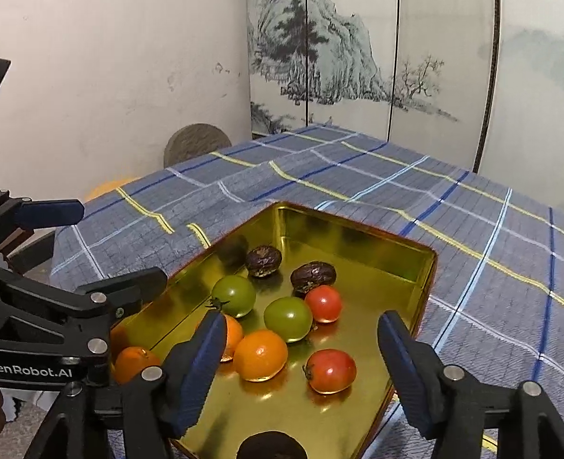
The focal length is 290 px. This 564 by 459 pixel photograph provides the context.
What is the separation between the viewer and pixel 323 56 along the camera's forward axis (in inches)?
48.97

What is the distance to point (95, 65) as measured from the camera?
1.093 m

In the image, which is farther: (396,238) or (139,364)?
(396,238)

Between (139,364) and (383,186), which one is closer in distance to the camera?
(139,364)

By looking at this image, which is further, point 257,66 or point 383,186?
point 257,66

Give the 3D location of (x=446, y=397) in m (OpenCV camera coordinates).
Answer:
(0.046, 0.047, 0.062)

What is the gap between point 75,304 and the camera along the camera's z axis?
87 mm

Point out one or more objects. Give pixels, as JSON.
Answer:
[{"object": "gold rectangular metal tin", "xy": [417, 298]}]

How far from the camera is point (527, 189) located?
25.74 inches

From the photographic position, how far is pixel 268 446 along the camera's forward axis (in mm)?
124

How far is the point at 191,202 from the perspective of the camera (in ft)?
1.311

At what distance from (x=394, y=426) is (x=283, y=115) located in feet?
5.534

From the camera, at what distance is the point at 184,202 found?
39.6 cm

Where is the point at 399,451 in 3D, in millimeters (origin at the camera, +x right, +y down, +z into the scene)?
(74, 143, 135)

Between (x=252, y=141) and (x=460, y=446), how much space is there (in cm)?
68.6

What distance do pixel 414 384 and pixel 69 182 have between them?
1730 millimetres

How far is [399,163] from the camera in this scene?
54.8 centimetres

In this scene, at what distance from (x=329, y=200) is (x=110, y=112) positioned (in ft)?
4.766
